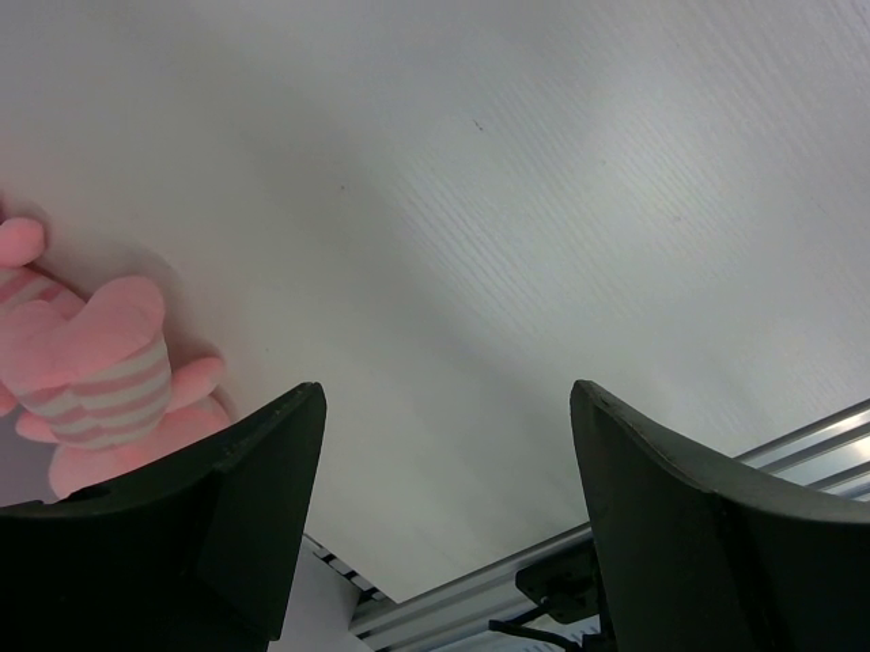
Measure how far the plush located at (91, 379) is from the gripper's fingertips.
24.8 cm
